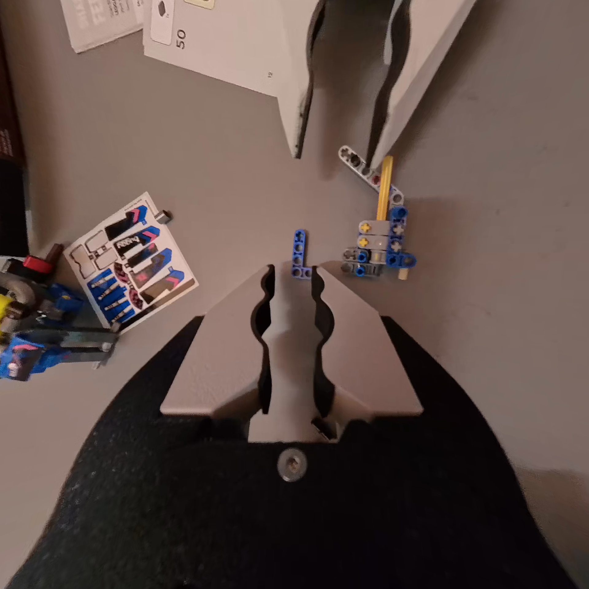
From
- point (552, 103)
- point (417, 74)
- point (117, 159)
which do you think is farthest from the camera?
point (117, 159)

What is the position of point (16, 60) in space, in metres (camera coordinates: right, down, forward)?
(-0.214, -0.180, 0.190)

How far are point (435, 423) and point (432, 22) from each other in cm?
12.6

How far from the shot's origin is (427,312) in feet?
0.517

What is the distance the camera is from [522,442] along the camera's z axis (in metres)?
0.152

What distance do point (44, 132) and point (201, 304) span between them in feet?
0.596

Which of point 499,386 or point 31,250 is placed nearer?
point 499,386

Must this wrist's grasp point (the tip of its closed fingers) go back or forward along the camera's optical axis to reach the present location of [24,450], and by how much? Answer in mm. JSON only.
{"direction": "forward", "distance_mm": 53}

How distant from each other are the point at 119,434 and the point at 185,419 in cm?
1.4

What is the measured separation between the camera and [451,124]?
151 mm

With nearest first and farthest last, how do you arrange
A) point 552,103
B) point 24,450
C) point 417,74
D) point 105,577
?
point 105,577 → point 417,74 → point 552,103 → point 24,450

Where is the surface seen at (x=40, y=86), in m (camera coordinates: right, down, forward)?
(-0.194, -0.159, 0.188)

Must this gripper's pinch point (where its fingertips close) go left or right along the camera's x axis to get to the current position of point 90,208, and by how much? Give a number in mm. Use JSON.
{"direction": "left", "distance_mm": 155}

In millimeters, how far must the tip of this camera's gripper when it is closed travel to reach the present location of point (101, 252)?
151

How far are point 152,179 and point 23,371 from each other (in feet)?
0.465

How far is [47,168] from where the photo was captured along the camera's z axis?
0.627ft

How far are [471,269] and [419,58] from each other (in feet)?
0.377

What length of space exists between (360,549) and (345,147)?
0.563 ft

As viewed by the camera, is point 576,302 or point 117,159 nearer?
point 576,302

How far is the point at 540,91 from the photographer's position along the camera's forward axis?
0.143 metres

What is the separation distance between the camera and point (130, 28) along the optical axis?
0.176 metres

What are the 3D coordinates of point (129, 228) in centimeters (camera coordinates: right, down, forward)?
(-12.3, -4.9, 18.4)

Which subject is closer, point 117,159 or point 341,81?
point 341,81

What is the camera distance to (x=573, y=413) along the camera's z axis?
0.147 metres

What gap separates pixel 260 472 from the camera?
0.049 m

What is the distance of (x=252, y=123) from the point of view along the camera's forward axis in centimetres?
16.8

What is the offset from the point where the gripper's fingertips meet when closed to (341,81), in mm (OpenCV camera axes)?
(30, -122, 6)
